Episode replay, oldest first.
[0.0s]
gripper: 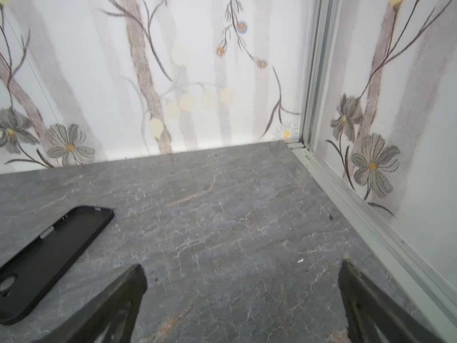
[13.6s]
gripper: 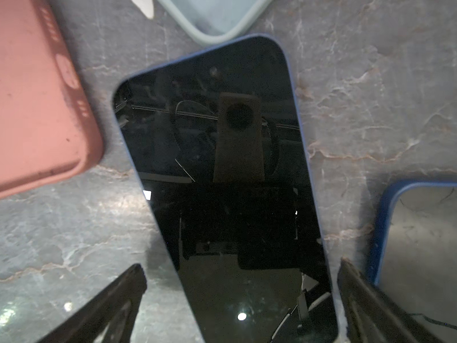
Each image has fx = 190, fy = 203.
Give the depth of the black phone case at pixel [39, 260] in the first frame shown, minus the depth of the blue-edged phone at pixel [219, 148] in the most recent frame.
16.6 centimeters
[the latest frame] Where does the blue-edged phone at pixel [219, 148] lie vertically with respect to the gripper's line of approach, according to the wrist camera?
5.5 centimeters up
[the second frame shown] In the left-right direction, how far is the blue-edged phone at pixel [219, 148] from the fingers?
0.8 centimeters left
